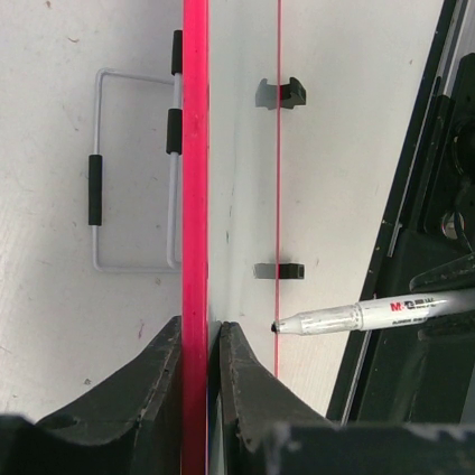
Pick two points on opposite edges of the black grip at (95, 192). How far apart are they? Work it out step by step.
Real size ≈ 5.3 cm
Endpoints: (95, 155), (95, 225)
Apparent size = 225 − 155 = 70 px
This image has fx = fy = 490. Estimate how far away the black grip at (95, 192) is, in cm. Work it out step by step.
Distance from the camera = focal length × real size / apparent size = 490 × 5.3 / 70 = 37.1 cm
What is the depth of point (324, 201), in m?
0.45
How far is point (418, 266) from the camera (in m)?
0.49
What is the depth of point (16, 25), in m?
0.34
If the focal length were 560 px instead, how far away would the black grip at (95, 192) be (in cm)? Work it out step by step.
Distance from the camera = focal length × real size / apparent size = 560 × 5.3 / 70 = 42.4 cm
